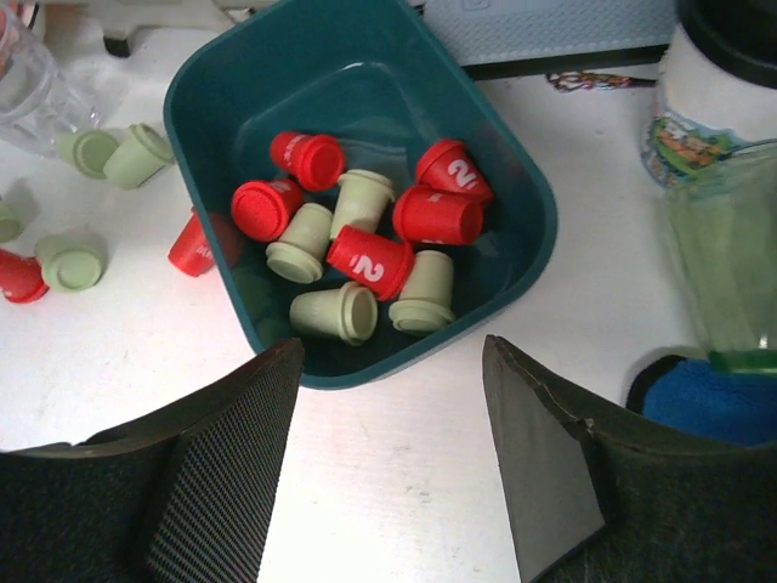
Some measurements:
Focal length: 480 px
The along-axis distance from the fingertips to the blue cloth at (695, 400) works out to 28 mm.
From the fingertips, the distance to the dark teal storage basket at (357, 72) comes to 268 mm.
Along where the gripper points, the separation between its tips and the cup at (344, 312) is 76 mm.
The off-center distance of the blue cloth from the gripper centerline is 156 mm to the right.
The left/right displacement of the cup at (344, 312) relative to the tool tip is 20 mm to the left.
